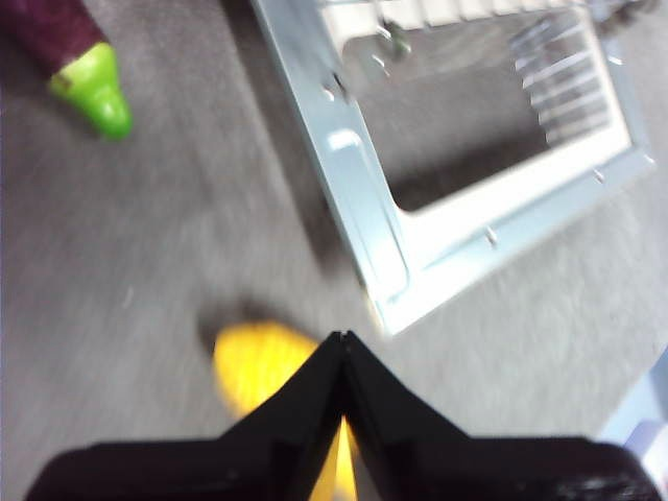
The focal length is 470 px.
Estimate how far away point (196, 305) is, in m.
0.21
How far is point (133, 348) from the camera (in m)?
0.19
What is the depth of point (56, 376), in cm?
17.7
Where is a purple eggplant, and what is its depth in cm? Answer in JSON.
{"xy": [73, 41], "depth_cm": 16.8}
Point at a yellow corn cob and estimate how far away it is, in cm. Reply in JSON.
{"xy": [257, 361], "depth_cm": 18.8}
